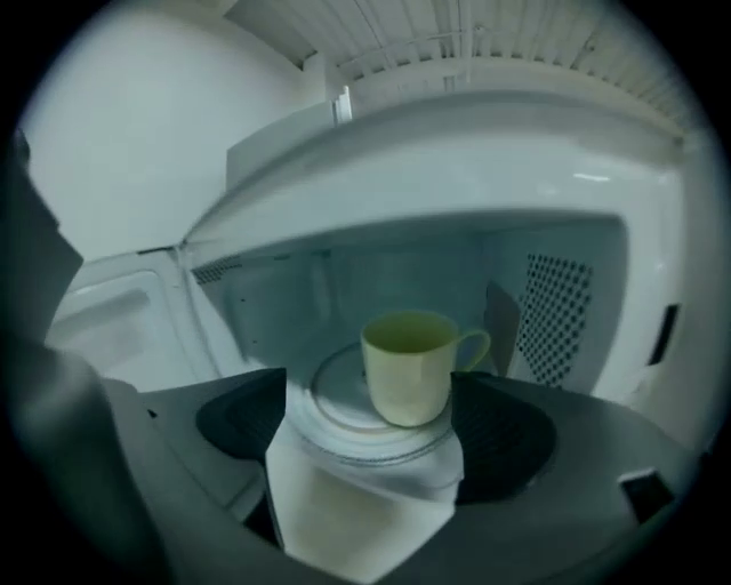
1. Which of the surface at column 263, row 289 or the surface at column 242, row 270 is the shorter distance from the camera?
surface at column 242, row 270
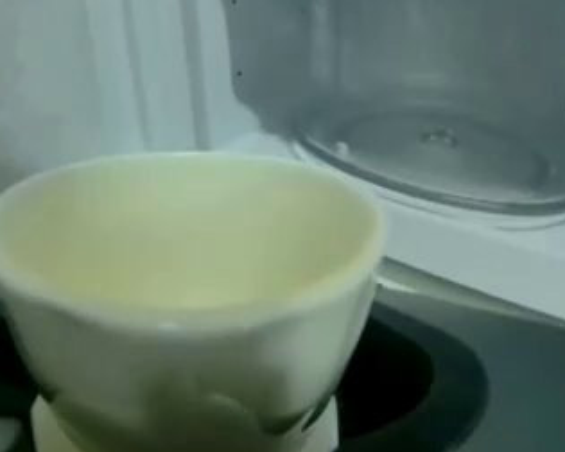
2. Which of the surface at column 51, row 108 or the surface at column 250, row 20 is the shorter distance from the camera?
surface at column 51, row 108
